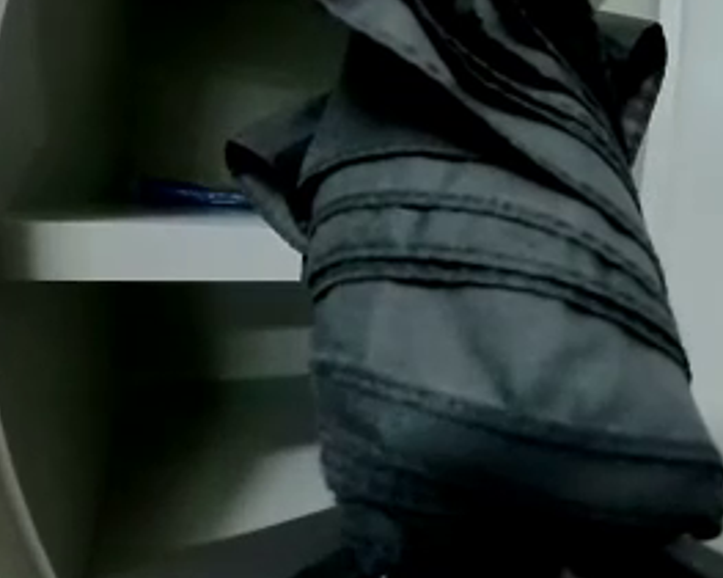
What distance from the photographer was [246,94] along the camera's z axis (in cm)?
46.8

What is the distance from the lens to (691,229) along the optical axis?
0.483ft

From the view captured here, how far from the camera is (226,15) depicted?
0.436 metres

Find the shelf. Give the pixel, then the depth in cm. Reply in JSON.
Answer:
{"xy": [133, 249], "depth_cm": 14.8}

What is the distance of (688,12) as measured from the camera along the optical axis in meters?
0.133

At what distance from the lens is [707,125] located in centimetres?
13.5

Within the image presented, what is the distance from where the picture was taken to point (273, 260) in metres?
0.164

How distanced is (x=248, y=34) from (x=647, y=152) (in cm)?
45.8

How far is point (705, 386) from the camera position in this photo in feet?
0.479

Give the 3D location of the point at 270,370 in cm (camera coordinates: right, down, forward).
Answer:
(-11.2, 9.8, 52.9)

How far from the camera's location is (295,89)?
0.481 m

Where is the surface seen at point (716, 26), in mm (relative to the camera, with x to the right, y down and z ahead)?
(154, -129, 125)
